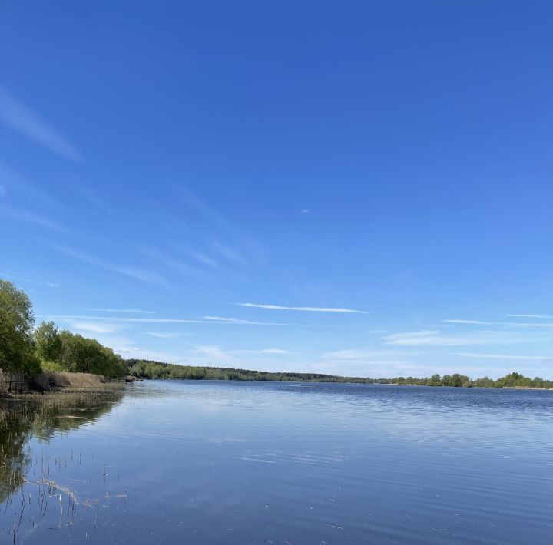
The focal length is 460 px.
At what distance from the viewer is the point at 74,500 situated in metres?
18.0

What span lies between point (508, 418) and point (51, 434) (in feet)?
194

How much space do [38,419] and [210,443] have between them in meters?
19.4

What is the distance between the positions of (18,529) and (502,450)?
32703mm

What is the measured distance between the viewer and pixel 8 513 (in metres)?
16.4

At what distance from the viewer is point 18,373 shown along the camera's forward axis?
245 ft

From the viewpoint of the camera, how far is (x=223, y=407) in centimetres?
6962

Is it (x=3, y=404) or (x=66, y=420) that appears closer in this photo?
(x=66, y=420)

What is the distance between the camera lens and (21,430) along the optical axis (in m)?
35.4

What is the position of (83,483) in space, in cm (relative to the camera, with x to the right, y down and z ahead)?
(-878, 962, 2083)

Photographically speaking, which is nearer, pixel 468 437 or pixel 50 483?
pixel 50 483

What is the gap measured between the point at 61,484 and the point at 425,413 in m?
60.6

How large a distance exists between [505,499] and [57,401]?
59.6 metres

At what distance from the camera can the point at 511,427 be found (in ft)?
174

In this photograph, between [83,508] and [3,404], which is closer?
[83,508]

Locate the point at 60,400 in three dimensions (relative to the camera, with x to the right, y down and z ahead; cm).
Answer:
(-3090, 1828, 6550)

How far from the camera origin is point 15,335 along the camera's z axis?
61.6m

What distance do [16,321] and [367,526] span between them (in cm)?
6556

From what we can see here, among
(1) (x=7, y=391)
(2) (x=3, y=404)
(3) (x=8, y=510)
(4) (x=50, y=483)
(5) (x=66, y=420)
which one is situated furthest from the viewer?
(1) (x=7, y=391)

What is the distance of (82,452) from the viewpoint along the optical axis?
2817 cm

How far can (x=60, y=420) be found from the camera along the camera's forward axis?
42.9 metres

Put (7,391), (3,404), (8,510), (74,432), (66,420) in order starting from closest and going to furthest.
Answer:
(8,510), (74,432), (66,420), (3,404), (7,391)

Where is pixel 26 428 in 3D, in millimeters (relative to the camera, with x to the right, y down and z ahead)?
(-19878, 12428, 36438)
